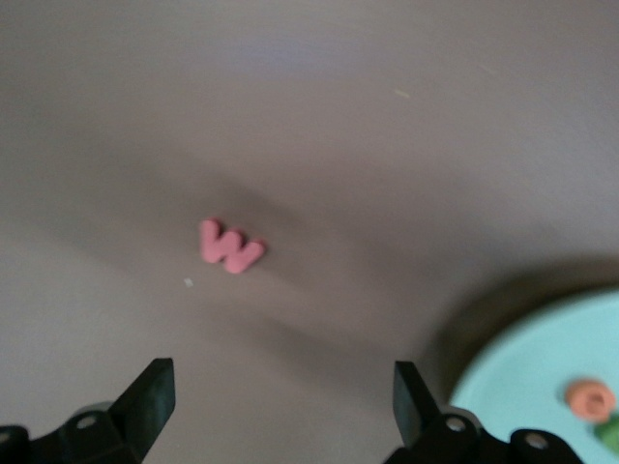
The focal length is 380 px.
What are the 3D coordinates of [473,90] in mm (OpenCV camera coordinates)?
(77, -68, 177)

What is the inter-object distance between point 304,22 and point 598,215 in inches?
7.00

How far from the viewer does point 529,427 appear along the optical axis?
244 millimetres

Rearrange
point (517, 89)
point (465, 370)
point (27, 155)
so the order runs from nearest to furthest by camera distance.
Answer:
point (517, 89) → point (27, 155) → point (465, 370)

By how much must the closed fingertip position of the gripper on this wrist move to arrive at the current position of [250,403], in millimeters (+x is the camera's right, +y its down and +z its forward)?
(-32, 59, 95)

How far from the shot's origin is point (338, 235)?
209mm

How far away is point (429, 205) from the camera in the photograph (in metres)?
0.199

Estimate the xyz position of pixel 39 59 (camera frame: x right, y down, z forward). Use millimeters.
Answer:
(-138, -88, 188)

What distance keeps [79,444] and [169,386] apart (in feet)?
0.163

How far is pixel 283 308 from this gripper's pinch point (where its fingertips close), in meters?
0.067

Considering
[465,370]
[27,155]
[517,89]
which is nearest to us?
[517,89]

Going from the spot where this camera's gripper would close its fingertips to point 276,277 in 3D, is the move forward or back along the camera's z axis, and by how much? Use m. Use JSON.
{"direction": "forward", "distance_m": 0.058}

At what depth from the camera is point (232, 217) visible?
210mm

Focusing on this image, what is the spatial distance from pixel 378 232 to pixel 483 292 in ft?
0.232

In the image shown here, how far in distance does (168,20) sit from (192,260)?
12.6cm

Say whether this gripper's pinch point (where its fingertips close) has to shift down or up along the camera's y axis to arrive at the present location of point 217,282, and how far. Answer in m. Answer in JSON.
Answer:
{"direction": "up", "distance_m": 0.030}

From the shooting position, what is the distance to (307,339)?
23.6 centimetres

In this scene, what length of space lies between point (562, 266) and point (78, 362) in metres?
0.313

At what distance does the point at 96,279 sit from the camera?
0.762 ft

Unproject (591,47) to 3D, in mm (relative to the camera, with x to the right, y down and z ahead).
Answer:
(126, -84, 167)

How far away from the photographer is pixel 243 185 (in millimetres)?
203

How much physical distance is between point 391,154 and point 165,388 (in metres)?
0.147

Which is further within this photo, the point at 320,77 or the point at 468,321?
the point at 468,321

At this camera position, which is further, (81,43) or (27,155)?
(27,155)

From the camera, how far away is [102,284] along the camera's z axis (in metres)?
0.233

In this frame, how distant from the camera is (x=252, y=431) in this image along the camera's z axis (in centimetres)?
26.8

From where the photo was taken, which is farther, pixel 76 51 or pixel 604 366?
pixel 604 366
